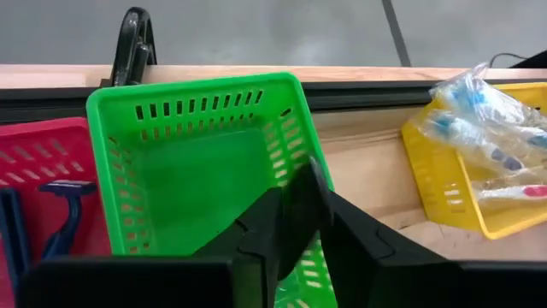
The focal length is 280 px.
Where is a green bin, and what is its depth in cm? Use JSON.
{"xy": [209, 162], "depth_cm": 19.4}
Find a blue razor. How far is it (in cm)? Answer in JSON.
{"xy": [73, 216], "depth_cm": 15.4}
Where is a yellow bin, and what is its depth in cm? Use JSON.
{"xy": [440, 186], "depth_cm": 22.3}
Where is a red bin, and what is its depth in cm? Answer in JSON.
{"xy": [43, 180], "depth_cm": 15.3}
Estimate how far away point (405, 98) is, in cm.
26.2
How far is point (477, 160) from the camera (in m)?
0.217
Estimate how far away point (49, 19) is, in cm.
100.5
